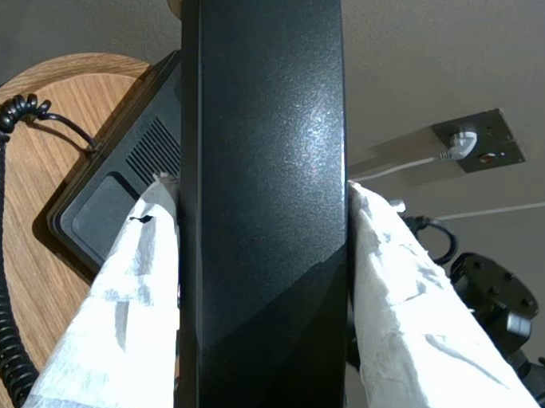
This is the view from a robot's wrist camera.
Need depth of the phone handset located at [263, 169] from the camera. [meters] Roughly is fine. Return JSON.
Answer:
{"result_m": 0.10}
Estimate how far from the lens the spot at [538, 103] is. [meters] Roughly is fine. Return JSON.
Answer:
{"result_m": 0.71}
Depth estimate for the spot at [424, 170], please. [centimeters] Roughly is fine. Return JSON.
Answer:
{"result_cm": 89}
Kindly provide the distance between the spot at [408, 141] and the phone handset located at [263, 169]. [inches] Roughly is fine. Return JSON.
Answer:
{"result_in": 29}
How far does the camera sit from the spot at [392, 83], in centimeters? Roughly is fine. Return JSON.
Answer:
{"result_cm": 67}
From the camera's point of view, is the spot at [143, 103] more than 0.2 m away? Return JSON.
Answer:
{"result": true}
